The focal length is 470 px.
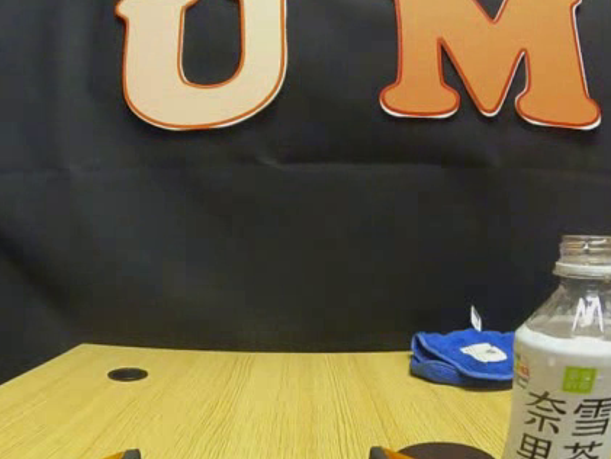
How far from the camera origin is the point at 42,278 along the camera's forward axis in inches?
27.38

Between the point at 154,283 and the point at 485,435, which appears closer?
the point at 485,435

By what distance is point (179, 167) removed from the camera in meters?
0.702

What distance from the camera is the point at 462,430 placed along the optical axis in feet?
1.406

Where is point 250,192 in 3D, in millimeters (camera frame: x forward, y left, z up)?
(706, 84, 65)

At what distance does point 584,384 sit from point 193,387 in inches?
19.67

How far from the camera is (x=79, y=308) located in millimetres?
702

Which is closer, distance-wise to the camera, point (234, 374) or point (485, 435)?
point (485, 435)

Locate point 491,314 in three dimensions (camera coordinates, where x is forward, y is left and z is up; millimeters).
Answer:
(705, -306, -151)

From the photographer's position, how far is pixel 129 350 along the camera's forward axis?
69.8 cm

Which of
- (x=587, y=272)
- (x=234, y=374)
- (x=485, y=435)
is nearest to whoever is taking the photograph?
(x=587, y=272)

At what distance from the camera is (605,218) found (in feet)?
2.256

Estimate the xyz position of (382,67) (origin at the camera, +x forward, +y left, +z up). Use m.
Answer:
(0.691, -0.126, 0.291)

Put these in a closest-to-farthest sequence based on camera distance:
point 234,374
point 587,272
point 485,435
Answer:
point 587,272
point 485,435
point 234,374

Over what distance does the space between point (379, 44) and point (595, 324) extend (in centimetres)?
64.9

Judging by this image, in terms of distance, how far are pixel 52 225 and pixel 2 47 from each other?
422 millimetres

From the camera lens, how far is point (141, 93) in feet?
2.287

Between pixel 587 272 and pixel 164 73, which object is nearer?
pixel 587 272

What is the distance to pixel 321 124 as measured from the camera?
0.697 m

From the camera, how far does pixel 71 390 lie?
499 mm

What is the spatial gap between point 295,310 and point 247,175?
0.249m

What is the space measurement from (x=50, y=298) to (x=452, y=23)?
855mm

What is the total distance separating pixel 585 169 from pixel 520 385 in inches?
26.00
